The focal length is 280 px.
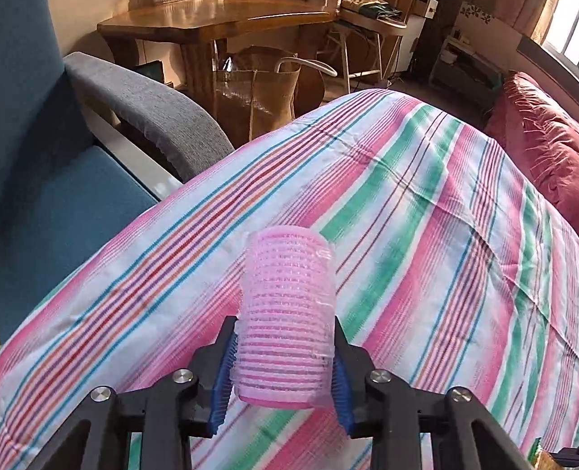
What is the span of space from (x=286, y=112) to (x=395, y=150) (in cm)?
54.9

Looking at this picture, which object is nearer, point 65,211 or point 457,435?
point 457,435

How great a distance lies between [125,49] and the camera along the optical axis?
0.612 metres

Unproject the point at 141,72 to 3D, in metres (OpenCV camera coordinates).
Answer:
(-0.462, -0.526, 0.679)

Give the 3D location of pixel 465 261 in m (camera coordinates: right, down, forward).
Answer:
(0.139, 0.019, 0.187)

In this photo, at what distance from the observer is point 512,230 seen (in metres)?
0.220

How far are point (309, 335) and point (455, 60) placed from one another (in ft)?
7.826

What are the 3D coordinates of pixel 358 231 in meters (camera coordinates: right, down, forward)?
(0.048, -0.003, 0.187)

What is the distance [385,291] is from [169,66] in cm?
99.5

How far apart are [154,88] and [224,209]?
235mm

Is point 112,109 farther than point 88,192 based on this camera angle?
No

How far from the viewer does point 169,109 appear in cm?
26.6

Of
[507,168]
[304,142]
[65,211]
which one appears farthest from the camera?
[65,211]

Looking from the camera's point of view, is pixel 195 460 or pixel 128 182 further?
pixel 128 182

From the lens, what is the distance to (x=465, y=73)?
5.016 ft

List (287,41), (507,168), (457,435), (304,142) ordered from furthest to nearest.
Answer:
(287,41)
(507,168)
(304,142)
(457,435)

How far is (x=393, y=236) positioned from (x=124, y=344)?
187mm

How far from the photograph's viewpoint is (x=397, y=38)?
1256mm

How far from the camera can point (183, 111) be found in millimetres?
269

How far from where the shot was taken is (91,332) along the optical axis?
0.122 metres

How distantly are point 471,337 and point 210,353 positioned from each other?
0.173 metres

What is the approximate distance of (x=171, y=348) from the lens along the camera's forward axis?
0.415 ft

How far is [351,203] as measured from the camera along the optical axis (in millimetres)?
201
